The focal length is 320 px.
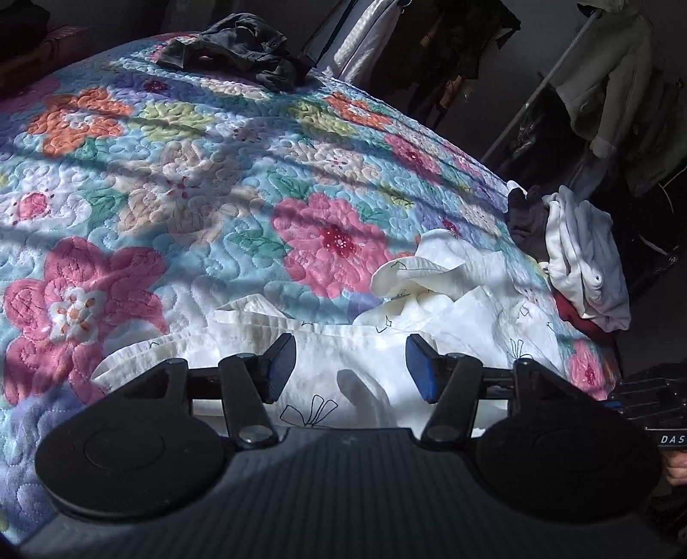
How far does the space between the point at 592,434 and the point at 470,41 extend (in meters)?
1.201

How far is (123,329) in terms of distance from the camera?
200 mm

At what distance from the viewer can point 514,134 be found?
1.137 meters

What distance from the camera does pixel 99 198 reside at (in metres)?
0.248

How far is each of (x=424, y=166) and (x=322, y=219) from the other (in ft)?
1.206

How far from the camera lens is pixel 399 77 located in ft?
3.356

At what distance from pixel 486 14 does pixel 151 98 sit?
1072mm

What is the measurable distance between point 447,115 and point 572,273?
2.860 ft

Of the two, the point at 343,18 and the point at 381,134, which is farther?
the point at 343,18

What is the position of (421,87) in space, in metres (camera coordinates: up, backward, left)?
(0.662, -1.041, -0.274)

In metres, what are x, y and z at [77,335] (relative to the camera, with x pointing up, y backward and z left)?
(-0.053, -0.175, 0.205)

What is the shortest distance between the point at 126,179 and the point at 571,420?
38.9cm

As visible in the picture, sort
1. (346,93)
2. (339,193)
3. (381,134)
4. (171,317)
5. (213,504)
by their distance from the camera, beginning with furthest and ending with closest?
(346,93) → (381,134) → (339,193) → (171,317) → (213,504)

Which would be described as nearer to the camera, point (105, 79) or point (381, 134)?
point (105, 79)

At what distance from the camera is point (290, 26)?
1056 mm

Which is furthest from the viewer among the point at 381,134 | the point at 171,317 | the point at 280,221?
the point at 381,134

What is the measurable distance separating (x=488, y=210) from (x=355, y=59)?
0.687m

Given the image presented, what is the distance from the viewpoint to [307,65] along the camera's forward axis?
665 mm

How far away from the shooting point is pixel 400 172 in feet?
1.867

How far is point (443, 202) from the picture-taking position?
595mm

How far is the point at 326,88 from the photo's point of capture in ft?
2.328

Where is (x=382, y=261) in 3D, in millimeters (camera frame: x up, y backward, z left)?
(5, -393, -43)

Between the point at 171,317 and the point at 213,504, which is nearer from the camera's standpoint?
the point at 213,504
